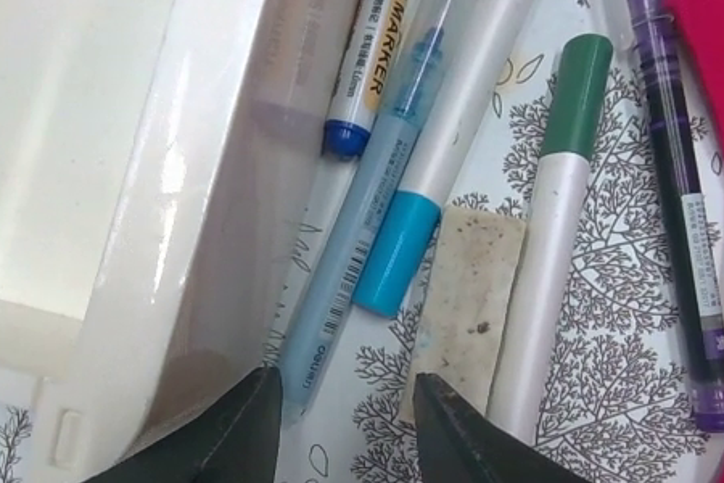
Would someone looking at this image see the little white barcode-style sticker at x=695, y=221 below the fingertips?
no
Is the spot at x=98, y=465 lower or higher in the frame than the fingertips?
lower
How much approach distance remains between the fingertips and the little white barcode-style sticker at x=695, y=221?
~3.1 centimetres
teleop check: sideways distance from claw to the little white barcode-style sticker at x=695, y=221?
right by 8.4 centimetres
